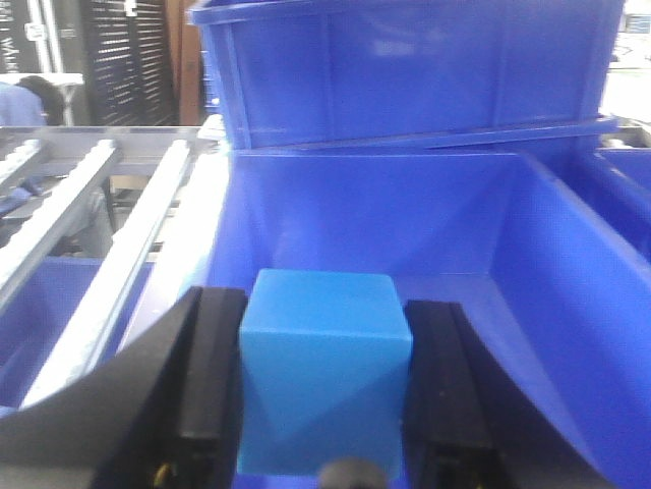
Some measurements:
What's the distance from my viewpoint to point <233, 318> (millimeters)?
about 105 mm

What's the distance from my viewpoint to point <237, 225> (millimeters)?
about 538 mm

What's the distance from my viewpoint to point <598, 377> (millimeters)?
about 428 mm

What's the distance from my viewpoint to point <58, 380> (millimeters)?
about 505 mm

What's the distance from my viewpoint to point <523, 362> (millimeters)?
about 523 mm

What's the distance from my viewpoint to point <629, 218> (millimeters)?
about 496 mm

